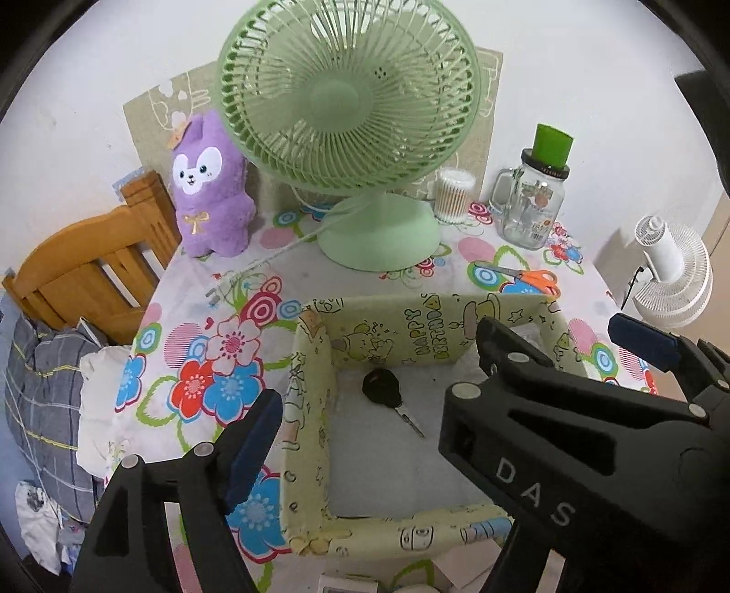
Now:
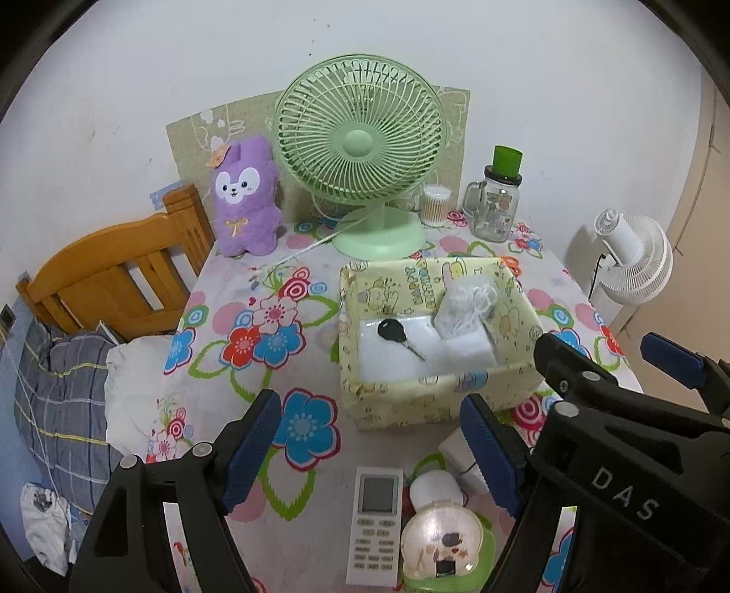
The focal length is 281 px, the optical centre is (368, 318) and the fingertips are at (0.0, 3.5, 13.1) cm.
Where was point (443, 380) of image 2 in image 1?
[440, 538]
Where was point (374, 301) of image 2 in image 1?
[357, 350]
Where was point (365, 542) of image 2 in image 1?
out of view
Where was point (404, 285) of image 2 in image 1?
[402, 332]
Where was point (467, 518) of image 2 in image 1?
out of view
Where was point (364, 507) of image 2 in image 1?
out of view
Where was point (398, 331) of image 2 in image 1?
[391, 391]
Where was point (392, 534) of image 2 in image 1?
out of view
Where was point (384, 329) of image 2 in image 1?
[372, 386]
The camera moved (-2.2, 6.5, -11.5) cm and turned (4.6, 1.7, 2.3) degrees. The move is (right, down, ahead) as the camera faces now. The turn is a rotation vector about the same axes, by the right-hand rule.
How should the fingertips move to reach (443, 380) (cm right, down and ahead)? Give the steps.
Match in image 1: (440, 538)
Lens distortion: too large to triangulate
Estimated depth ≈ 20.7 cm
Right of the camera ≈ 5.8 cm
Down from the camera ≈ 4.7 cm
From the fingertips = (right, down, depth) − fingertips = (5.8, 4.7, 20.7) − (0.0, 3.5, 13.1) = (5.8, 1.2, 7.6) cm
Is that point where the fingertips would close? no
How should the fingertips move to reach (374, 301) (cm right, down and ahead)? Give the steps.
Match in image 1: (357, 350)
Lens distortion: small
Corrected for the turn = (357, 350) rotated by (-4.6, -1.7, -2.3) degrees = (350, 374)
Disparity in y = 374 − 301 = 73 px
Pixels from centre = 374 − 318 = 56 px
Depth = (focal length × move down − pixels from centre × move ahead) / disparity = (281 × 6.5 − 56 × (-11.5)) / 73 = (1826.5 − (-644)) / 73 = 2470.5 / 73 = 33.8 cm
Right of the camera = (x − centre x) × depth / focal length = (374 − 368) × 33.8 / 281 = 0.7 cm
Down from the camera = (y − centre y) × depth / focal length = (301 − 318) × 33.8 / 281 = -2.0 cm
From the fingertips = (right, down, depth) − fingertips = (0.7, -2.0, 33.8) − (0.0, 3.5, 13.1) = (0.7, -5.5, 20.7) cm
Is that point where the fingertips would close? no
